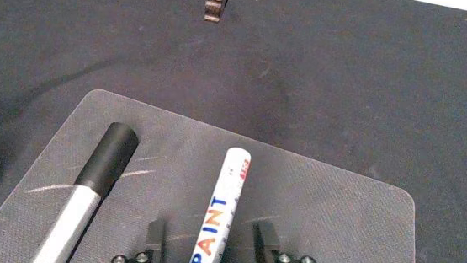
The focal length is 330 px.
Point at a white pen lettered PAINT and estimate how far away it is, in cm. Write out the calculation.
Pixel: (210, 234)
Edges: (202, 224), (228, 233)
Size in pixels = sqrt((228 - 202)^2 + (233 - 224)^2) = 28 px
Real size ≈ 1.5 cm
Distance from the camera = focal length * real size / size in pixels = 330 * 1.5 / 28 = 17.7 cm
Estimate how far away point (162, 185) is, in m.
0.203
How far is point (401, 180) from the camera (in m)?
0.207
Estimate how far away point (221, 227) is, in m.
0.174
